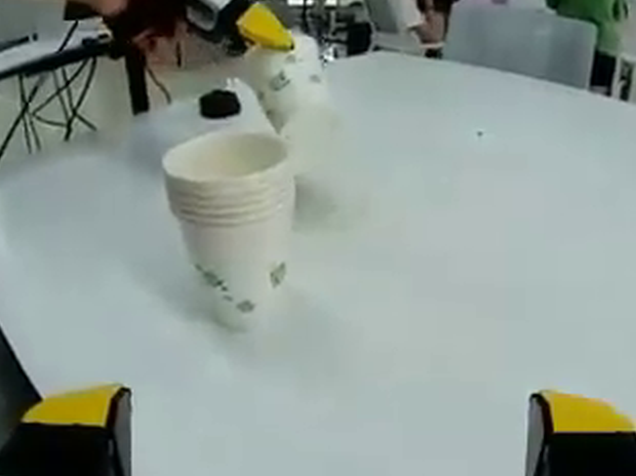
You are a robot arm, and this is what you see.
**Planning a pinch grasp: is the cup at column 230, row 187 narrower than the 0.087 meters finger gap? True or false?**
True.

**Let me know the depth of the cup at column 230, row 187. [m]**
0.207

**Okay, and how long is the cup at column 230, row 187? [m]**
0.116

